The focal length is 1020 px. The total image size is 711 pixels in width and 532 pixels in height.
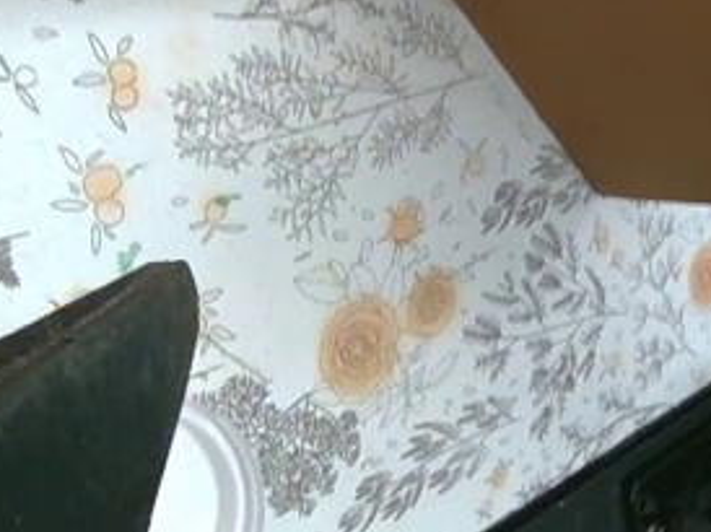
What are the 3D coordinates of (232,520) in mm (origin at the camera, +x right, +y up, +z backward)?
(-42, -89, -379)

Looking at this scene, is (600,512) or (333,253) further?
(600,512)

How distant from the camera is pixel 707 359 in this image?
58.9 centimetres

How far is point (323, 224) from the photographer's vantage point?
0.402 metres

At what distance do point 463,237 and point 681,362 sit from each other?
7.75 inches

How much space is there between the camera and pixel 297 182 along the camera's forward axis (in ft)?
1.286

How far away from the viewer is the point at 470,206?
45.2 centimetres

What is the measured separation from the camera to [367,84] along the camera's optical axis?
407 millimetres

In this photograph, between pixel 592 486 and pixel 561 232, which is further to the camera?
pixel 592 486

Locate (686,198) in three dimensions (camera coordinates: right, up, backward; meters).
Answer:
(0.155, 0.031, -0.462)

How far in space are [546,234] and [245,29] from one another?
189mm

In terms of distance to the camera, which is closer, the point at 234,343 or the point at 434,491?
the point at 234,343

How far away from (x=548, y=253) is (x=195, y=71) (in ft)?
0.676

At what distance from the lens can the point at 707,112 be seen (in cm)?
40.0

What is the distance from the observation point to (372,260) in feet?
1.378

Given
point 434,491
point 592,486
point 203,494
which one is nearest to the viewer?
point 203,494

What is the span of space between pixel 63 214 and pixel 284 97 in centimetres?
9.2

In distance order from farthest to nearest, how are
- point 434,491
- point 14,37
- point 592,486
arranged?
point 592,486 > point 434,491 > point 14,37

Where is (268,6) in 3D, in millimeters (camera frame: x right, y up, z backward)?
(-32, 95, -375)

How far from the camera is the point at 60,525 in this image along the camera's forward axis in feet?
0.373

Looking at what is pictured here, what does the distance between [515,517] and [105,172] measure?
0.270m

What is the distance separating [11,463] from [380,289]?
324mm

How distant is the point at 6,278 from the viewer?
33.0cm
